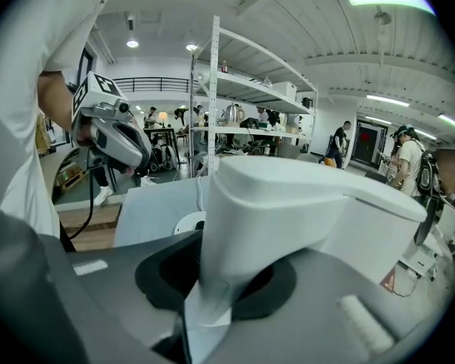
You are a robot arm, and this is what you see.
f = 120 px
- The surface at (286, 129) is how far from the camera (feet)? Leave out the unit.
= 4.7
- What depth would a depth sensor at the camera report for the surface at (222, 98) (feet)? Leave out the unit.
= 4.2
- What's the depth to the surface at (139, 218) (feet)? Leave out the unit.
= 1.0
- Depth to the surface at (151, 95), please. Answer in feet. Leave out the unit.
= 14.6
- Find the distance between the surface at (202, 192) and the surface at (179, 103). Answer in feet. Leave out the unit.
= 23.9
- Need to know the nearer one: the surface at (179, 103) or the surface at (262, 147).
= surface at (262, 147)
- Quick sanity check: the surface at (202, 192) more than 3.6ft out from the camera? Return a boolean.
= False
